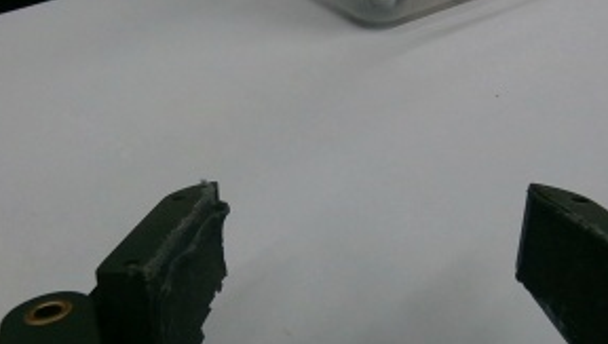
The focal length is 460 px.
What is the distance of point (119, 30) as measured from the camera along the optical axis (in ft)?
1.063

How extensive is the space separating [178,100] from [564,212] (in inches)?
8.29

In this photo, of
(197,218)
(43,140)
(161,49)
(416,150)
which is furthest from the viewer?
(161,49)

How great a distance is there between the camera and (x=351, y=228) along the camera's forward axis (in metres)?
0.175

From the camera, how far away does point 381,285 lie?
0.154 meters

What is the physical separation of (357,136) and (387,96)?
0.123 feet

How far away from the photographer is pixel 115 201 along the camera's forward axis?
0.648ft

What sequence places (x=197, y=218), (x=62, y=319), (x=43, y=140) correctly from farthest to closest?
(x=43, y=140) > (x=197, y=218) > (x=62, y=319)

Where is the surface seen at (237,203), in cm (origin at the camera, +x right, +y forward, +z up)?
(-2.7, 19.0, -1.3)

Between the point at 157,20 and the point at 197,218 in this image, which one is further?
the point at 157,20

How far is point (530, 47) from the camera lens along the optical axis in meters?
0.268

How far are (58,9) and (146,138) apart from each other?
0.201 m

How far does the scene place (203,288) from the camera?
0.286 ft

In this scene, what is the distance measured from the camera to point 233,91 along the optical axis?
0.254 meters

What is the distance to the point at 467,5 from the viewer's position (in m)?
0.313

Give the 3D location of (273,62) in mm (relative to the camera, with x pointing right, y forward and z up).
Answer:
(-18, 274, 65)

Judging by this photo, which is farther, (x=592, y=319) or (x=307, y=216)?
(x=307, y=216)

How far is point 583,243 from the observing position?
3.04 inches

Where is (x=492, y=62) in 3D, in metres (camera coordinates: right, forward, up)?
(0.109, 0.259, 0.063)

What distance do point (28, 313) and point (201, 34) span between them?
0.879ft

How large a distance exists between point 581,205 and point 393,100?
0.524ft

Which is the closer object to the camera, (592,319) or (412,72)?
(592,319)

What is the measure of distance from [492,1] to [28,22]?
33.4 centimetres
